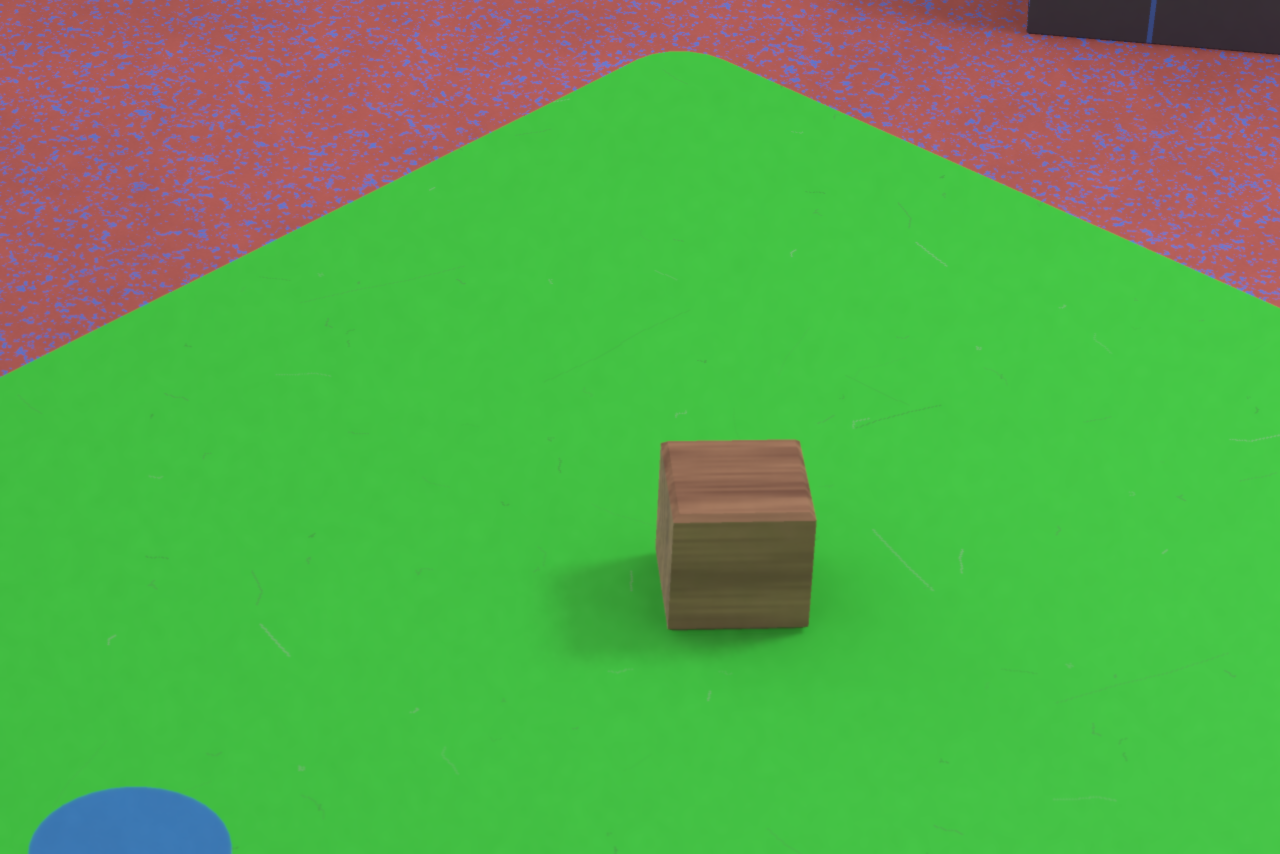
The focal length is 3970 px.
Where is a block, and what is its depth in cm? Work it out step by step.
Position in the image: (735, 534)
Edge pixels: (734, 440), (737, 628)
Size in pixels = sqrt((737 - 734)^2 + (628 - 440)^2) = 188 px
True size: about 4.3 cm
Distance = focal length * true size / size in pixels = 3970 * 4.3 / 188 = 90.8 cm
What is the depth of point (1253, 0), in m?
1.143
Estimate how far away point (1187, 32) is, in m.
1.151
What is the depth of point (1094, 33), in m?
1.154
